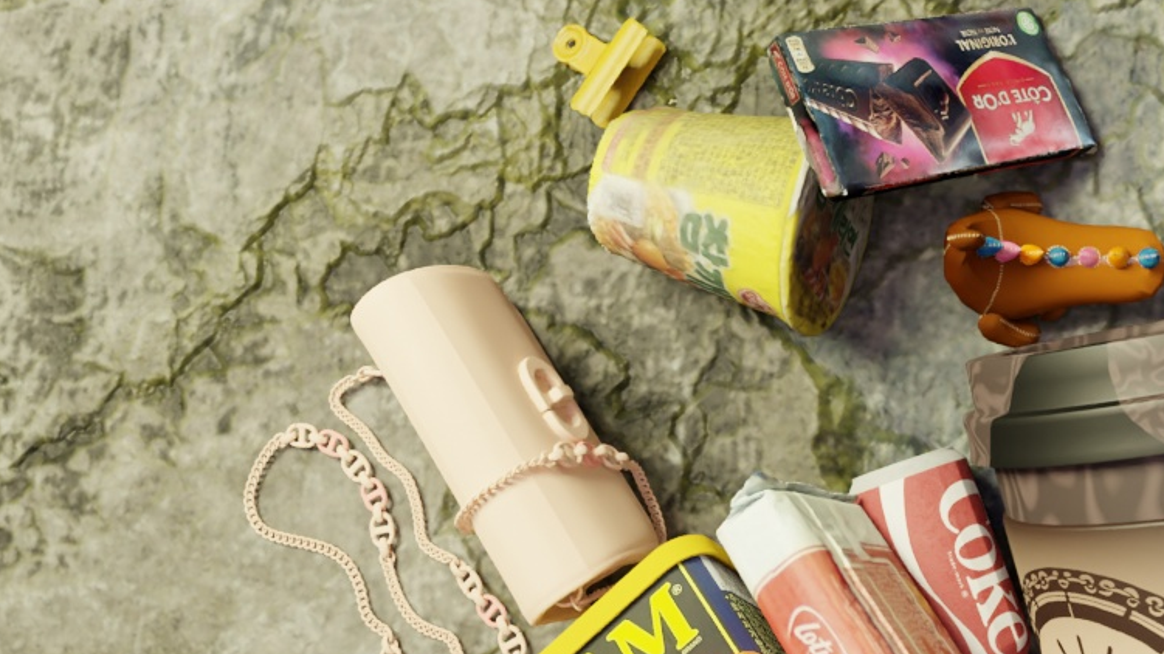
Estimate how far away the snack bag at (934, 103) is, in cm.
60.7
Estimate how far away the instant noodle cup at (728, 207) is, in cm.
63.3
